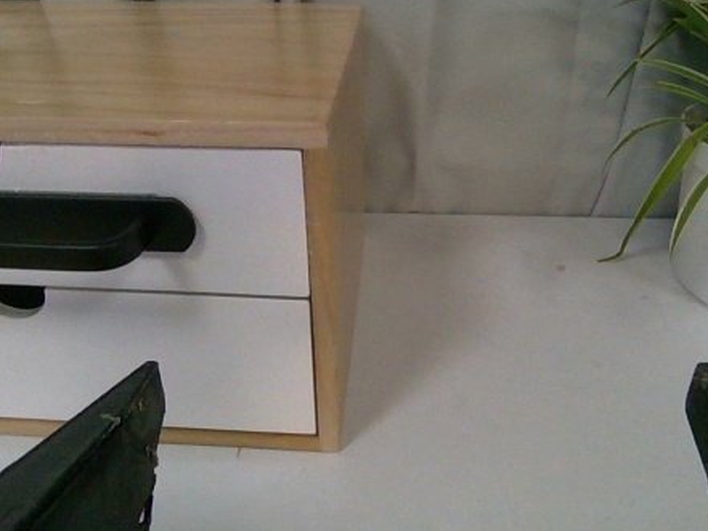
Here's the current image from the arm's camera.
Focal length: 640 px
The spot at (333,105) or the spot at (180,518), farther from camera?
Answer:
spot at (180,518)
Where in the image do you see any drawer, and how far from the camera (in centimetres)?
Answer:
(249,228), 29.9 centimetres
